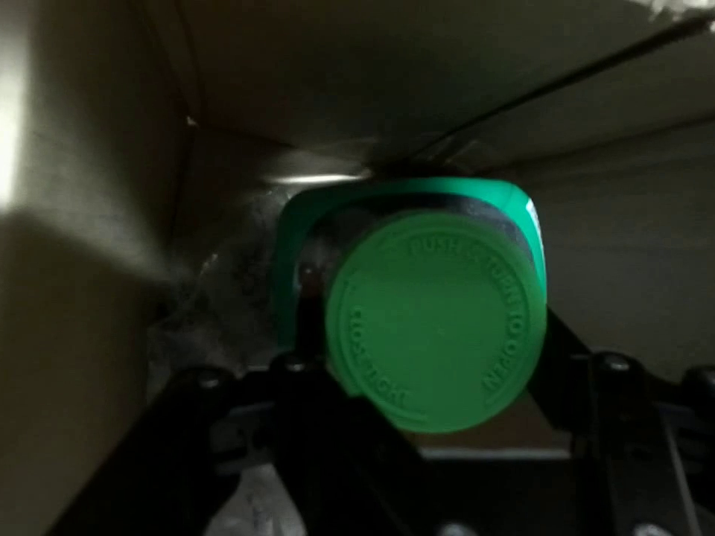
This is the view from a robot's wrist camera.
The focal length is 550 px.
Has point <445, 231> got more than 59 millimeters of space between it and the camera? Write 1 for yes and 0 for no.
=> 1
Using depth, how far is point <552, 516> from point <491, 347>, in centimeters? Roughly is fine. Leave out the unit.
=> 6
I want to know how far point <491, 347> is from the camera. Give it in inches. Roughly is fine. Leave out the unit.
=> 6
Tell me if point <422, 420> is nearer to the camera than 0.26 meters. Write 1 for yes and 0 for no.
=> 1
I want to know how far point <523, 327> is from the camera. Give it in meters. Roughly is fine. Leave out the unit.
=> 0.14
